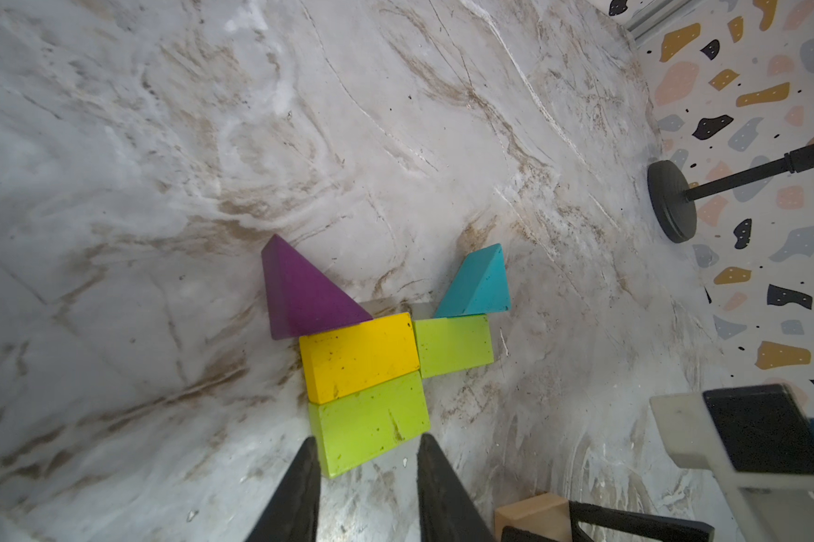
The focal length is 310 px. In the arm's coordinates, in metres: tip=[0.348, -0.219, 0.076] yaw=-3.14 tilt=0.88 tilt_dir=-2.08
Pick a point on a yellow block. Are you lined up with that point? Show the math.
Yellow block: at (358, 356)
Spot straight below the gripper: (301, 421)
Gap right in the picture: about 0.023 m
Gap up in the picture: about 0.028 m
Picture right, in the arm's axes = (cos(yaw), sin(yaw)) = (cos(-3.14), sin(-3.14)) = (-1.000, -0.002)
Picture up, in the arm's axes = (-sin(yaw), cos(yaw)) = (0.002, -1.000)
Move = gap right * picture right + gap up * picture up = 0.023 * (-1.000, -0.002) + 0.028 * (0.002, -1.000) = (-0.023, -0.028) m
Goal = tip + move = (0.348, -0.219) + (-0.023, -0.028) = (0.325, -0.247) m
Length of the move = sqrt((-0.023)^2 + (-0.028)^2) = 0.036 m
Lined up (within 0.02 m)? 0.036 >= 0.02, so no
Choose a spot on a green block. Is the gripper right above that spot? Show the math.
Green block: at (370, 415)
Spot straight below the gripper: (301, 421)
Gap right in the picture: about 0.030 m
Gap up in the picture: about 0.002 m
Picture right, in the arm's axes = (cos(yaw), sin(yaw)) = (cos(-3.14), sin(-3.14)) = (-1.000, -0.002)
Picture up, in the arm's axes = (-sin(yaw), cos(yaw)) = (0.002, -1.000)
Move = gap right * picture right + gap up * picture up = 0.030 * (-1.000, -0.002) + 0.002 * (0.002, -1.000) = (-0.030, -0.002) m
Goal = tip + move = (0.348, -0.219) + (-0.030, -0.002) = (0.318, -0.221) m
Length of the move = sqrt((-0.030)^2 + (-0.002)^2) = 0.030 m
Lined up (within 0.02 m)? 0.030 >= 0.02, so no
